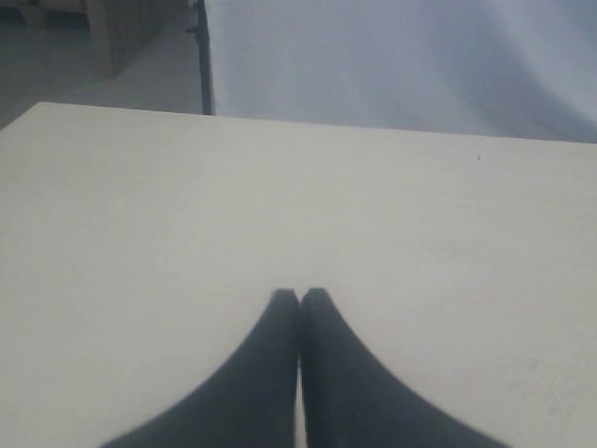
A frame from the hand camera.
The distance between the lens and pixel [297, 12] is 89.2 centimeters.
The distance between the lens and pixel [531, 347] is 35.9 centimeters.
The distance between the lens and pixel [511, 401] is 32.3 centimeters.
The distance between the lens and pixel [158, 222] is 45.8 centimeters.
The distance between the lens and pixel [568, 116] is 93.8 centimeters.
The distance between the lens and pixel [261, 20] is 90.0 centimeters.
